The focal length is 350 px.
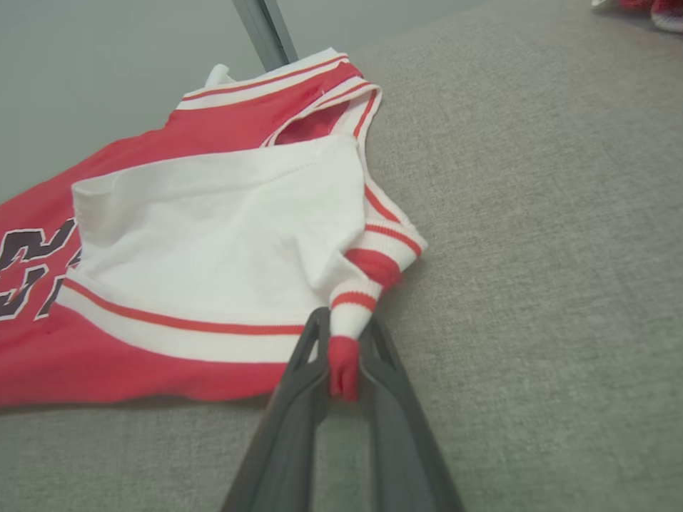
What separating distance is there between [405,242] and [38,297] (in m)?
0.201

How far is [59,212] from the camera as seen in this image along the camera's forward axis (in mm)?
250

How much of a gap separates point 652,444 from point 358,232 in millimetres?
95

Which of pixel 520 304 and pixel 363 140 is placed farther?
pixel 363 140

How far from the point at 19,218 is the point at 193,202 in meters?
0.199

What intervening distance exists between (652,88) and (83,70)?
2.732ft

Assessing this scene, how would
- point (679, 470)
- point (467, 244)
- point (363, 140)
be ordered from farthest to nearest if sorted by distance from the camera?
point (363, 140), point (467, 244), point (679, 470)

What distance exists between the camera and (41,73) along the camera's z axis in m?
0.654

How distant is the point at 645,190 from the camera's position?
0.124m

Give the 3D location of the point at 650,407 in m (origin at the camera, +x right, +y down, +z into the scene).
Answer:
(0.079, 0.038, 0.085)

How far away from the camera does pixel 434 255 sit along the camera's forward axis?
5.19 inches

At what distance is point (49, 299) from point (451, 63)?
27.2cm

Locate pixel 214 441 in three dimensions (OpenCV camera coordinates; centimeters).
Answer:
(-4.3, 6.2, 11.2)

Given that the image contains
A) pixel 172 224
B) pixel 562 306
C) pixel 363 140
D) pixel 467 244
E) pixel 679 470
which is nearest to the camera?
pixel 679 470

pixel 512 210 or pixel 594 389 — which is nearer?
pixel 594 389

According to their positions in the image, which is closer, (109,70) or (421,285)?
(421,285)

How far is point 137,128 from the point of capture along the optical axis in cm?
72.4

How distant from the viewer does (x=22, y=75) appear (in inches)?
25.81

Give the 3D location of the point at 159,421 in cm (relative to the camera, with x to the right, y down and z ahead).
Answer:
(-6.7, 6.1, 12.3)

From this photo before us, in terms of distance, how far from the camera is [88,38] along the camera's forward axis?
620 millimetres

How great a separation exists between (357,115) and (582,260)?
14.4cm

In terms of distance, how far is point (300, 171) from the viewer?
166 millimetres

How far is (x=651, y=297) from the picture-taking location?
0.101 metres
